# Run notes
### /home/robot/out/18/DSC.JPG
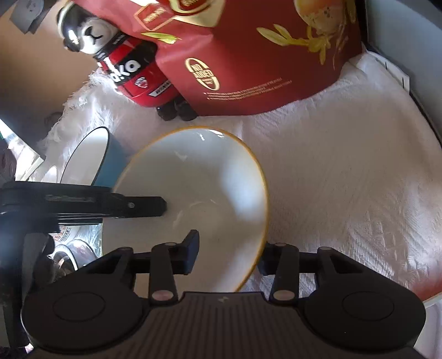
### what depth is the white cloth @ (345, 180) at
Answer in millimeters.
Depth: 156 mm.

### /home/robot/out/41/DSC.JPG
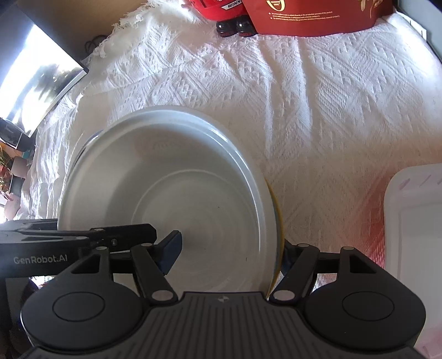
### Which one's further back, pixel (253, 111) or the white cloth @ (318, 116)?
The more distant is pixel (253, 111).

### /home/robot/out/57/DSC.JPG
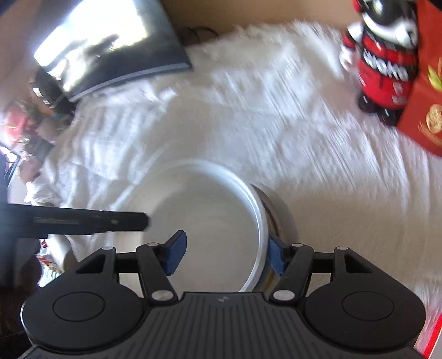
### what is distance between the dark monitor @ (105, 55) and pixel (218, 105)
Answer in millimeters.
The distance is about 348 mm.

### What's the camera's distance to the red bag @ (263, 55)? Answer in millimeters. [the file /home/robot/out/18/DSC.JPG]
Looks like 156 mm.

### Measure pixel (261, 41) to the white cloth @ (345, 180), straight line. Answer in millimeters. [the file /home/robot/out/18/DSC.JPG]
My estimate is 139 mm.

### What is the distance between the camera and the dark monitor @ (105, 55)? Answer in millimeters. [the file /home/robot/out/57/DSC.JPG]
The camera is 389 mm from the dark monitor @ (105, 55).

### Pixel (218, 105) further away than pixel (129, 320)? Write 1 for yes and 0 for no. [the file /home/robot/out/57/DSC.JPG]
1

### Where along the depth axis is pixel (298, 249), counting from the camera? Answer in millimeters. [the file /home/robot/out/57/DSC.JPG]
Its depth is about 87 mm.

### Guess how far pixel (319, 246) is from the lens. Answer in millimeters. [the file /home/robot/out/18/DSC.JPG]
It's 147 mm away.

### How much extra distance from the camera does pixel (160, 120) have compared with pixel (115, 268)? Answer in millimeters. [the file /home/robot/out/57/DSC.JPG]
It's 303 mm farther away.

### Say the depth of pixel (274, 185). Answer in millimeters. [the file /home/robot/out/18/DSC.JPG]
185 mm.

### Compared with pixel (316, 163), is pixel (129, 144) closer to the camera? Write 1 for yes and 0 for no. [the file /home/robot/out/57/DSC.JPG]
0

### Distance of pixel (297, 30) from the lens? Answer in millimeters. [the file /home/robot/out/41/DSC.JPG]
215 mm or so.

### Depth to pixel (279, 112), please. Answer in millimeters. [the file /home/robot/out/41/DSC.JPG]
About 208 mm.

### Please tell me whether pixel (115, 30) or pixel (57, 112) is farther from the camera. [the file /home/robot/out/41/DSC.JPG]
Pixel (57, 112) is the more distant one.

